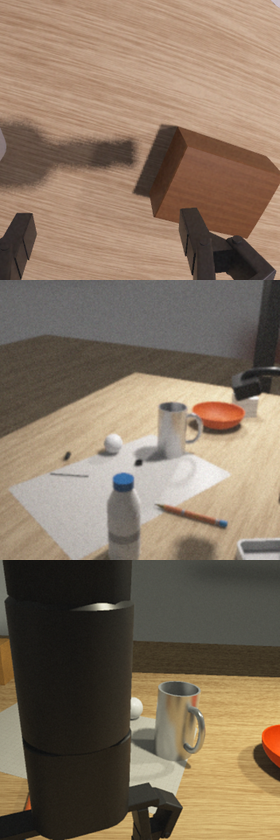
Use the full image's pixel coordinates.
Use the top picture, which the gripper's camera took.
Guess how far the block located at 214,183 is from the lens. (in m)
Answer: 0.218 metres
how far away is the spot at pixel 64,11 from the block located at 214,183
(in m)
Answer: 0.148 metres
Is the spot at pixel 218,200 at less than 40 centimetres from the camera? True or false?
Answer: true
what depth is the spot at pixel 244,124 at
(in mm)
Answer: 240 millimetres
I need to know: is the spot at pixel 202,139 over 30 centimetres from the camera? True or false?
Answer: false
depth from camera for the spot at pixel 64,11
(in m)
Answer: 0.201 metres
